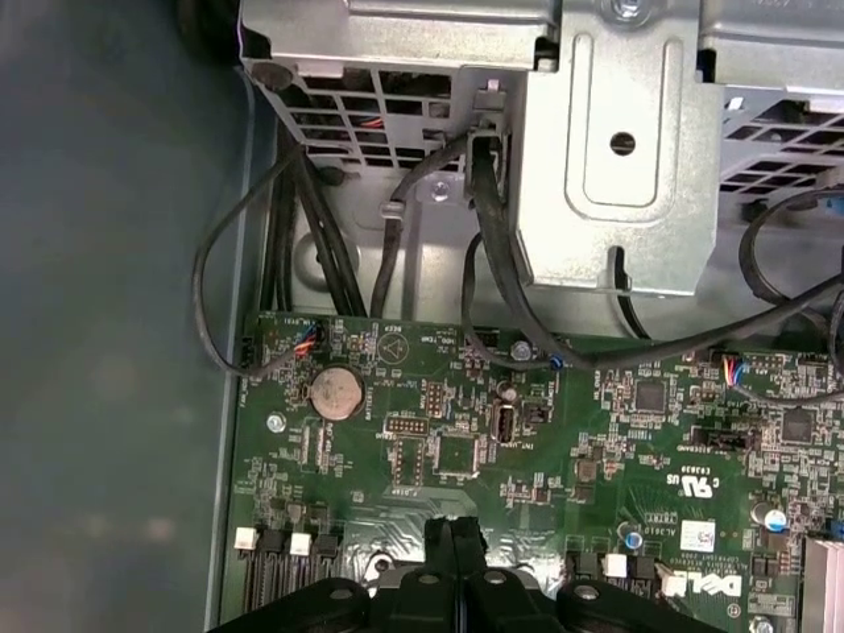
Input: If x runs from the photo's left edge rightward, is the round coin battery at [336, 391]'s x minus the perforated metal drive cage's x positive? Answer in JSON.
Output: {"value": "no"}
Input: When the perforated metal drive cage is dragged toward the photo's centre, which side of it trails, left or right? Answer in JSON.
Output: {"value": "right"}
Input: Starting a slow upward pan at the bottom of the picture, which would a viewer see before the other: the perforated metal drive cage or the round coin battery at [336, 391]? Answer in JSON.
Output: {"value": "the round coin battery"}
